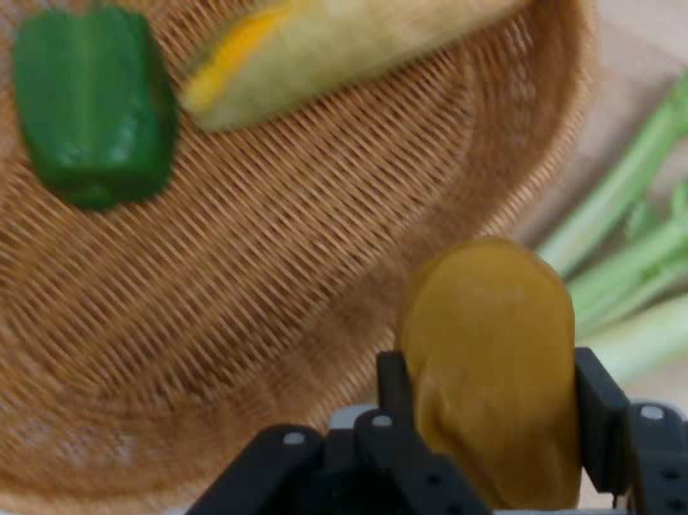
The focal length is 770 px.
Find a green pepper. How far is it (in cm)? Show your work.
Location: (97, 104)
Endpoints: (18, 116), (174, 97)
Apparent size = sqrt((174 - 18)**2 + (116 - 97)**2) = 157 px
Actual size ~ 7.0 cm
Distance = focal length * actual size / apparent size = 770 * 7.0 / 157 = 34.3 cm
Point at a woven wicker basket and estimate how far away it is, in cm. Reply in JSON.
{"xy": [130, 340], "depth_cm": 36.3}
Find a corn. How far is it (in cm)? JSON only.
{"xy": [289, 54], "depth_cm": 34.4}
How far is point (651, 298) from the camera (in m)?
0.347
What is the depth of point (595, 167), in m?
0.378
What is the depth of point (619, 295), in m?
0.342
